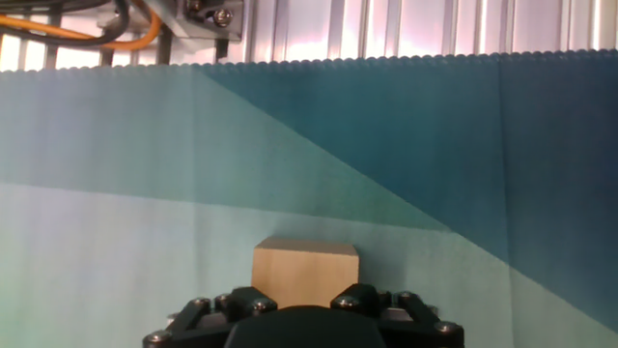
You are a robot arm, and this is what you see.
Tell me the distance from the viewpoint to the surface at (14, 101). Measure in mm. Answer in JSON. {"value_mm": 308}
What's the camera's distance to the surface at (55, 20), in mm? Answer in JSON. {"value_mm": 311}
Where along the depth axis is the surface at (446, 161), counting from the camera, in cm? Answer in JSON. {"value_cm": 30.3}
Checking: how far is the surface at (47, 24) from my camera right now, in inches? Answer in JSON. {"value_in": 12.0}
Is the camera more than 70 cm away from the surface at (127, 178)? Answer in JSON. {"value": false}
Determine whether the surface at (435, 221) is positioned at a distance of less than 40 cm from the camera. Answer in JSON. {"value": true}
